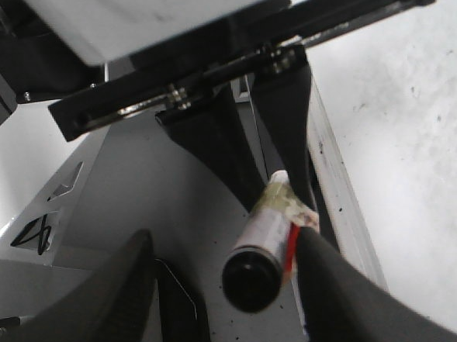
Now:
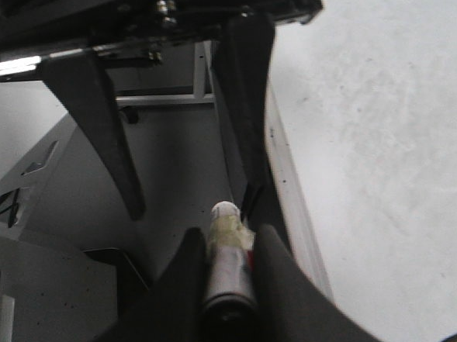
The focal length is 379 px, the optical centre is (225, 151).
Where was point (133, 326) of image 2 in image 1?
on the gripper
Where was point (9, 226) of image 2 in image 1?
[40, 253]
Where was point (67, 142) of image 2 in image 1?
[93, 162]
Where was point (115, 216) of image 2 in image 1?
[155, 226]
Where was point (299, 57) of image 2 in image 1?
[352, 54]
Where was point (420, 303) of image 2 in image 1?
out of view
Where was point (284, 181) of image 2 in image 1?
[342, 210]
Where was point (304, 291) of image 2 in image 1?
on the gripper
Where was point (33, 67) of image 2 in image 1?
moved
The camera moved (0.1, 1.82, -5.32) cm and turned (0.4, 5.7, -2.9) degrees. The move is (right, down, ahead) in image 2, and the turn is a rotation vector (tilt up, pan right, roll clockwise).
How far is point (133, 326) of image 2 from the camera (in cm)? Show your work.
Match in image 1: it moves with the camera, so can't triangulate
Estimated depth ≈ 6.7 cm
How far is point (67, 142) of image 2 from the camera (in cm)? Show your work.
Match in image 1: (93, 162)
Lens distortion: small
Corrected for the turn = (93, 162) rotated by (-0.4, -5.7, 2.9) degrees = (49, 157)
Disparity in x = 49 − 67 = -18 px
Pixels from centre = 49 − 225 = -176 px
Depth = (focal length × move right − pixels from centre × move ahead) / disparity = (379 × 0.1 − (-176) × (-5.32)) / (-18) = (37.9 − 936.32) / (-18) = -898.42 / (-18) = 49.9 cm
